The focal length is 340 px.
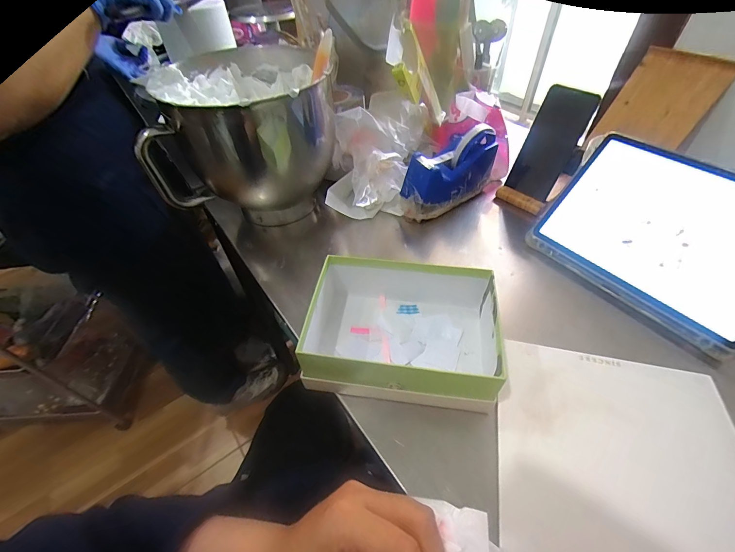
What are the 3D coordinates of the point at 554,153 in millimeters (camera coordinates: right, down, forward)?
(287, -188, 515)

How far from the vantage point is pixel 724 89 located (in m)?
0.474

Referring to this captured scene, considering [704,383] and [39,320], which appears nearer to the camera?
[704,383]

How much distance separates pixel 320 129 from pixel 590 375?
0.448 metres

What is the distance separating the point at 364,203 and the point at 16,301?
100.0 cm

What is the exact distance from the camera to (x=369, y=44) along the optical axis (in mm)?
740

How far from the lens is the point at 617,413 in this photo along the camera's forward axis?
32.3 cm

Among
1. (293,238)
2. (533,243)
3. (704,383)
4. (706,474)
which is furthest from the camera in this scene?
(293,238)

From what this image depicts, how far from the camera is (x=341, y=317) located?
42.3cm

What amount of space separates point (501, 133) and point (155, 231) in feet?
2.881

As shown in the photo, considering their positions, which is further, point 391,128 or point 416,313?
point 391,128

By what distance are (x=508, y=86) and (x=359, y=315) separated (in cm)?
235.3

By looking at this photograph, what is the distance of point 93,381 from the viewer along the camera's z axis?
102.0 centimetres

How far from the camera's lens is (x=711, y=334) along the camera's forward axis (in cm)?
36.9

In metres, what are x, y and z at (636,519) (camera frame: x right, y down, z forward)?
(0.217, 0.196, 0.272)

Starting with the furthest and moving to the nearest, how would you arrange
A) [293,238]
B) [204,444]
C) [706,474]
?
[204,444], [293,238], [706,474]

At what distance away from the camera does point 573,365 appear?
36.2 cm

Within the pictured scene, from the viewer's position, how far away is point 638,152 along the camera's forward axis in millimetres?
426

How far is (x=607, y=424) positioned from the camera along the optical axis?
318 mm

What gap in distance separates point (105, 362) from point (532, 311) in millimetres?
1201

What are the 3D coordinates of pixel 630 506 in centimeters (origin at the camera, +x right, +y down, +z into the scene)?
(21.7, 19.0, 27.7)

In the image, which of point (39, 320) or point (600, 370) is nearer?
point (600, 370)

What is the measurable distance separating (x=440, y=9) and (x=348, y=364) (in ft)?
2.229
